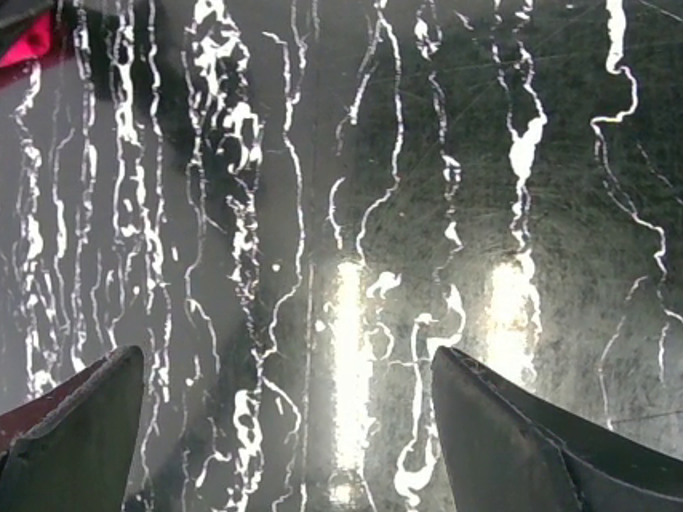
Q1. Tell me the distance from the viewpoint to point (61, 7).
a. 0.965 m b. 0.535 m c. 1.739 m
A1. b

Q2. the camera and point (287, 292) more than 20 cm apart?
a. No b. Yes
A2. b

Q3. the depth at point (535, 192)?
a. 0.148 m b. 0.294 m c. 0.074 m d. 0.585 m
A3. b

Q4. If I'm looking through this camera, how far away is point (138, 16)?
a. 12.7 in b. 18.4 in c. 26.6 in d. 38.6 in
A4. b

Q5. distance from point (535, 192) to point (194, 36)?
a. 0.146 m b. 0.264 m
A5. b

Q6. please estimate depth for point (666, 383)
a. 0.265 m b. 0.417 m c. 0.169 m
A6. a

